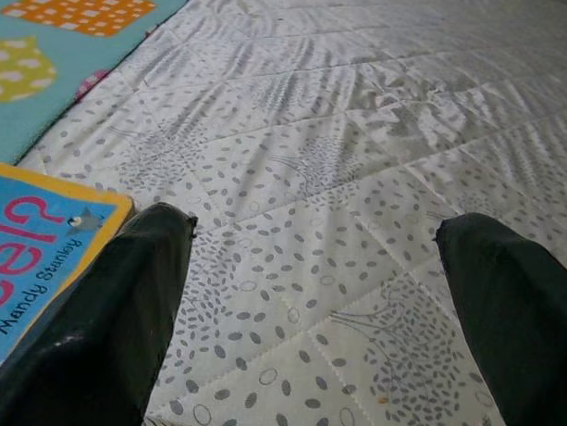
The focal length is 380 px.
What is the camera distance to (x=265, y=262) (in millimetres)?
265

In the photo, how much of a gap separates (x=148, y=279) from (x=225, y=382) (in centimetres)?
15.9

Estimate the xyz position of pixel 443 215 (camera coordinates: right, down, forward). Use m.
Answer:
(0.143, 0.002, 0.334)

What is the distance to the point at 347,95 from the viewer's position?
44.8cm

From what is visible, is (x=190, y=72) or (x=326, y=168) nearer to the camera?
(x=326, y=168)

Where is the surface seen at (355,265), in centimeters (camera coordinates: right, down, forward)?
(5.3, 3.9, 27.8)

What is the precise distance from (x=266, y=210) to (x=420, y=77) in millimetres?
361

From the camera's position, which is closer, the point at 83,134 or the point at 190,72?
the point at 83,134

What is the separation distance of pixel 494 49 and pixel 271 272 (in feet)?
2.19

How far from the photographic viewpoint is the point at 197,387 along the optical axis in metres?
0.20

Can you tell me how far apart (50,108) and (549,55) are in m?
0.86

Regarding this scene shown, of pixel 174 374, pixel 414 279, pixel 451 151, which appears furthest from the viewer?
pixel 451 151

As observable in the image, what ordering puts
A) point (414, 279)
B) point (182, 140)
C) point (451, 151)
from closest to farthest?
point (414, 279), point (182, 140), point (451, 151)

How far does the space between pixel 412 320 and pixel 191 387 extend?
14.7 cm

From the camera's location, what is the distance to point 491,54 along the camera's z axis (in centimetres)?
66.0

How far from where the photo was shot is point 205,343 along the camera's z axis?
8.63 inches

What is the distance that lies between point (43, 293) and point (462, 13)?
0.91m

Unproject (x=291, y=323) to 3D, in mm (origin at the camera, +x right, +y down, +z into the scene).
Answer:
(5, 69, 237)

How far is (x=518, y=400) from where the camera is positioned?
7.1 centimetres

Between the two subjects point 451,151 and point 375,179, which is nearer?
point 375,179

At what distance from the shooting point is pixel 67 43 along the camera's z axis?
0.41 m

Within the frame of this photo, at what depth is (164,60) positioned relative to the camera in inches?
16.67

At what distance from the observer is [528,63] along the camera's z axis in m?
0.67
